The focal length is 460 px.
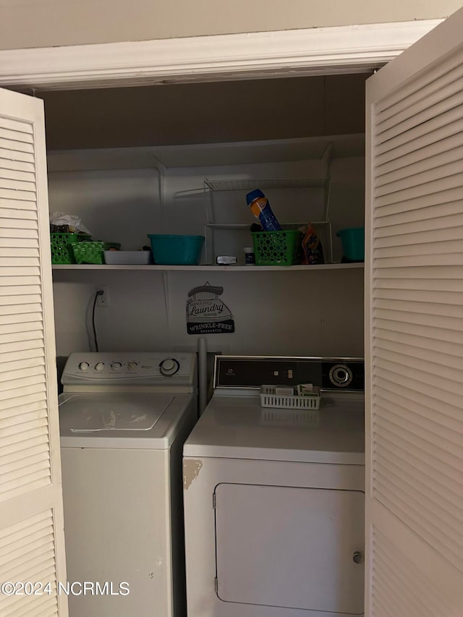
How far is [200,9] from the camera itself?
1.21 meters

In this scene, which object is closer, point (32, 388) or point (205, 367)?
point (32, 388)

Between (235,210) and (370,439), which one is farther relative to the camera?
(235,210)

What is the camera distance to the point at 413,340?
108 cm

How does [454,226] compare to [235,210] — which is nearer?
[454,226]

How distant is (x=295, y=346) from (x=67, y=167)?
157 centimetres

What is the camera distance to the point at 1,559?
1257 mm

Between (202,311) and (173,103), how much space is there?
1.11 m

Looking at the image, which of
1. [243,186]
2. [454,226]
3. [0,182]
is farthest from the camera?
[243,186]

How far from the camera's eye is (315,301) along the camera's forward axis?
2.47m

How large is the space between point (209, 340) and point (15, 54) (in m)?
1.62

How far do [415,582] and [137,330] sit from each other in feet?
6.16

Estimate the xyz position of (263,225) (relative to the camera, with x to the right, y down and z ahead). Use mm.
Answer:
(151, -390, 2148)

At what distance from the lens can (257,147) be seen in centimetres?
215

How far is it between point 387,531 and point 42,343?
1083 millimetres

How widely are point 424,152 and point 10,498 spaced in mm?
1382

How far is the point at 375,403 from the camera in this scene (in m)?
1.24

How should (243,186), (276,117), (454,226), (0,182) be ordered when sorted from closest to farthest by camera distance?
1. (454,226)
2. (0,182)
3. (276,117)
4. (243,186)

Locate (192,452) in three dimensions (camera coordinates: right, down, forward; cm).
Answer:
(-14, 53, 167)

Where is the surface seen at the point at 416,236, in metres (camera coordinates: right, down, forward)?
(0.42, -0.17, 1.05)

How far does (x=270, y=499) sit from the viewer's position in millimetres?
1654

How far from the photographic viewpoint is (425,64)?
3.24ft

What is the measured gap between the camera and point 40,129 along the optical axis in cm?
130
